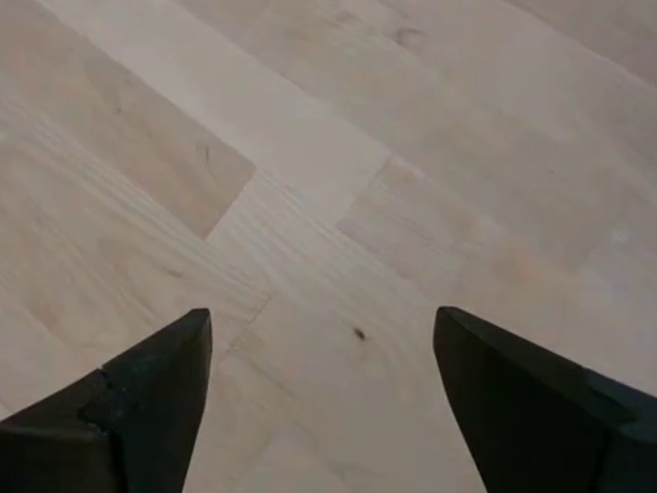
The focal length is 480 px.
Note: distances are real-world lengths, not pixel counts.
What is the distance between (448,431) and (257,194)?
0.147 meters

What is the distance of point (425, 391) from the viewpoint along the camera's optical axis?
0.232m

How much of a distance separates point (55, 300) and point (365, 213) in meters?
0.175

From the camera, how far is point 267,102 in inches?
9.95

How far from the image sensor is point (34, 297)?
0.824 ft

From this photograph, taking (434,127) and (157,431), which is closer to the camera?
(157,431)

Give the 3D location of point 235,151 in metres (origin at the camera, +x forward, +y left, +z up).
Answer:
(0.251, 0.050, 0.051)

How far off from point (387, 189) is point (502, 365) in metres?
0.168

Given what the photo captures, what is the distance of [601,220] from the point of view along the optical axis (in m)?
0.235

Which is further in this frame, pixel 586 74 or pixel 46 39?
pixel 46 39

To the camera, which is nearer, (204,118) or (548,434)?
(548,434)

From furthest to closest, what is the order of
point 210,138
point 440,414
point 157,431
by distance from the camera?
point 210,138 > point 440,414 > point 157,431

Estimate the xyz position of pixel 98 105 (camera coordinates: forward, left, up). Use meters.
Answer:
(0.260, 0.131, 0.081)

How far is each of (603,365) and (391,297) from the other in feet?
0.317

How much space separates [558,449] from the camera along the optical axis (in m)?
0.071

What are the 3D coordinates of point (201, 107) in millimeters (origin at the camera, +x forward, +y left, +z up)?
(255, 69, 76)

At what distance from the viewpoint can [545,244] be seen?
235mm

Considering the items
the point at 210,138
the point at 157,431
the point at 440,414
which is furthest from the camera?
the point at 210,138

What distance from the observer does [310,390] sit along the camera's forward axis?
0.236 metres

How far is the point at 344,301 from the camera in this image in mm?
239

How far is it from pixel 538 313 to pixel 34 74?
0.303 metres

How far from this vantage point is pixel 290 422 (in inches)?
9.25

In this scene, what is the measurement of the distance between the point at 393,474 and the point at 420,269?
3.83 inches
